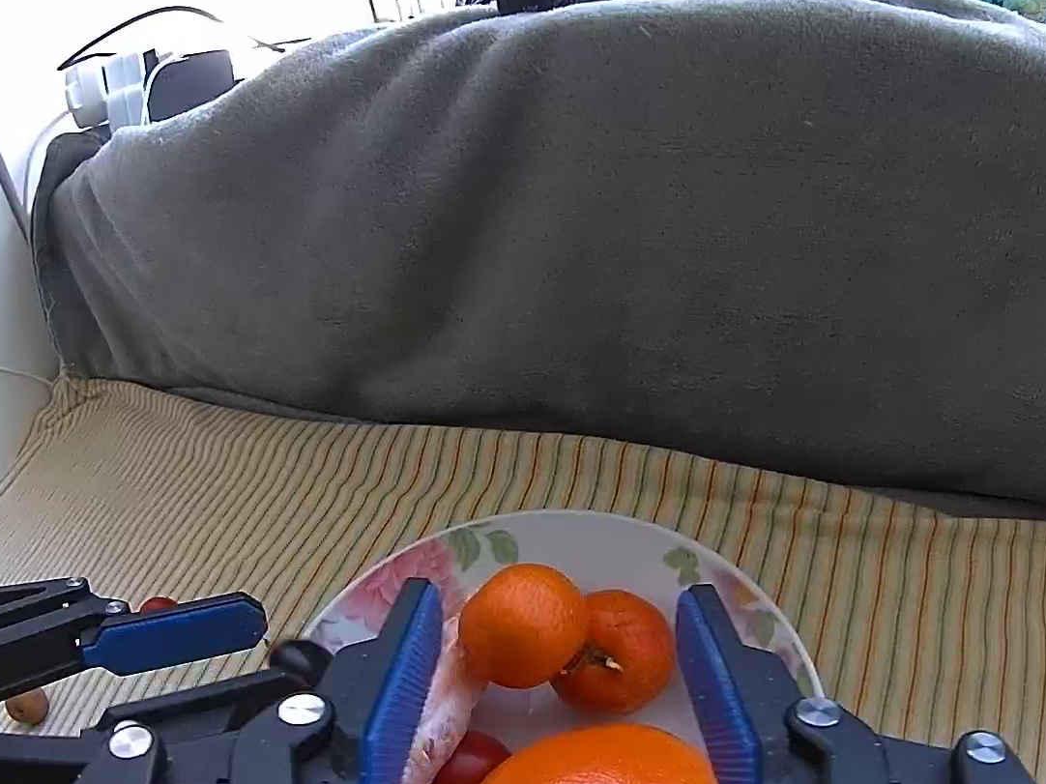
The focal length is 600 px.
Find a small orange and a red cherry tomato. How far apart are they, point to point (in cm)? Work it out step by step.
Small orange: pixel (525, 622), depth ≈ 15.1 cm
Red cherry tomato: pixel (477, 753), depth ≈ 15.6 cm
Difference in the image plane ≈ 4.6 cm
Depth difference = 15.6 - 15.1 = 0.5 cm
Distance = √(difference in the image plane² + depth difference²) = √(4.6² + 0.5²) = 4.6 cm
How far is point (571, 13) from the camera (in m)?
0.15
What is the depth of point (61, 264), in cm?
32.9
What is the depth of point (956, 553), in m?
0.19
